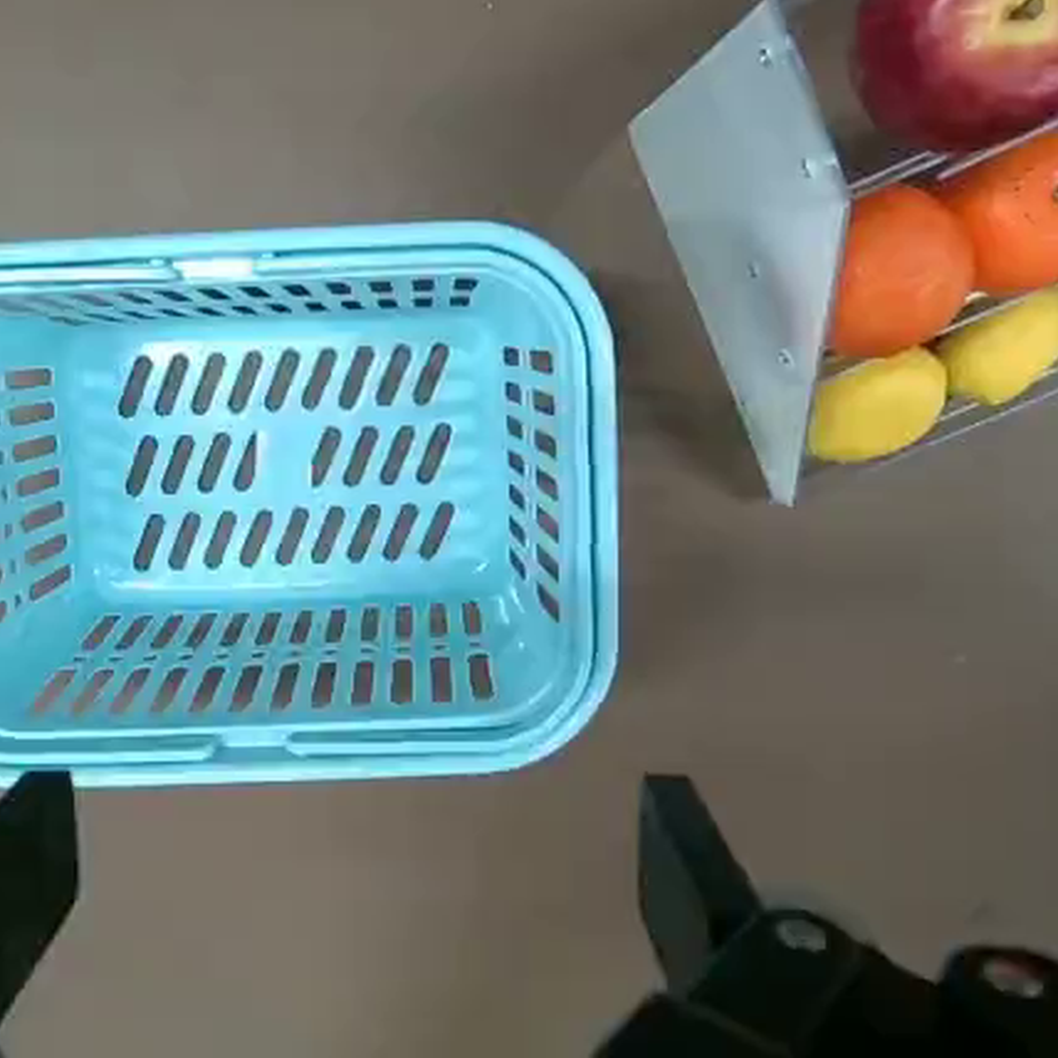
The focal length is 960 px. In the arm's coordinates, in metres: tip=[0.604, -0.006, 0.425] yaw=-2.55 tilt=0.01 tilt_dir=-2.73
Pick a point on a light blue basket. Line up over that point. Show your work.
Light blue basket: pixel (216, 507)
Going straight down, the gripper lands at: (405, 472)
Gap right in the image: about -0.114 m
Gap up in the image: about -0.021 m
Image right, in the arm's axes = (cos(yaw), sin(yaw)) = (cos(-2.55), sin(-2.55)) = (-0.830, -0.558)
Image up, in the arm's axes = (-sin(yaw), cos(yaw)) = (0.558, -0.830)
Move = gap right * image right + gap up * image up = -0.114 * (-0.830, -0.558) + (-0.021) * (0.558, -0.830) = (0.083, 0.081) m
Goal = tip + move = (0.604, -0.006) + (0.083, 0.081) = (0.687, 0.075) m
Distance to move = sqrt(0.083^2 + 0.081^2) = 0.116 m
Lined up before moving (within 0.02 m)? 0.116 >= 0.02, so no
